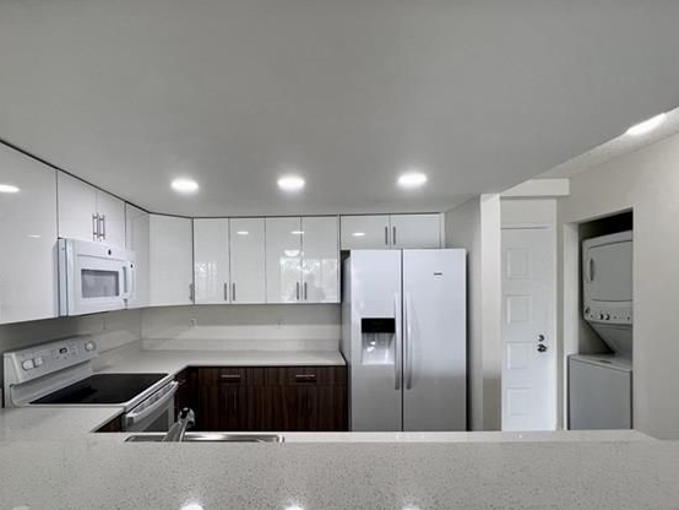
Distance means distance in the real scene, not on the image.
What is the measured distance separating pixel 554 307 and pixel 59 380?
4.10 metres

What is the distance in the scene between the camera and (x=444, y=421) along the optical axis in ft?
9.32

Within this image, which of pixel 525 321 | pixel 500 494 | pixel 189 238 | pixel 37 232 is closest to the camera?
pixel 500 494

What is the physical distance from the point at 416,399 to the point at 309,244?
1.51 metres

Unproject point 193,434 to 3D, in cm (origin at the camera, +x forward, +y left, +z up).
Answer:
(147, 60, -74)

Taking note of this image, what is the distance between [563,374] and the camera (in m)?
3.79

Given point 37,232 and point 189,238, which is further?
point 189,238

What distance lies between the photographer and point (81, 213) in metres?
2.10

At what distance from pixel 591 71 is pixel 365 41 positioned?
68 centimetres

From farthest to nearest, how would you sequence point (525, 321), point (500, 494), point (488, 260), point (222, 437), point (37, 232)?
1. point (525, 321)
2. point (488, 260)
3. point (37, 232)
4. point (222, 437)
5. point (500, 494)

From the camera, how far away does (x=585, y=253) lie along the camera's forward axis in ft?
12.3

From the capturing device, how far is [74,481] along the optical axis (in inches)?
25.4

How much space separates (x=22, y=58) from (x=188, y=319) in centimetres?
301

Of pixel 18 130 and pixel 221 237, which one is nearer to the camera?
pixel 18 130

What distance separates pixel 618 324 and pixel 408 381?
1.78 meters

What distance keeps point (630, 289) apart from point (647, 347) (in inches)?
17.7

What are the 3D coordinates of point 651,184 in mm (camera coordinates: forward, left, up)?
(3042, -2117, 451)

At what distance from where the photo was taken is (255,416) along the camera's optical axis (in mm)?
3012

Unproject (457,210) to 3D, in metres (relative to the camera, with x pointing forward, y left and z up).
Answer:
(3.22, -0.89, 0.32)

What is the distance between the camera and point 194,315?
145 inches

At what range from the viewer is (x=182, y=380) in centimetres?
287

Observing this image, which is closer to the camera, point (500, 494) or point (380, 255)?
point (500, 494)

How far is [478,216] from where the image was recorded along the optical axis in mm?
2863
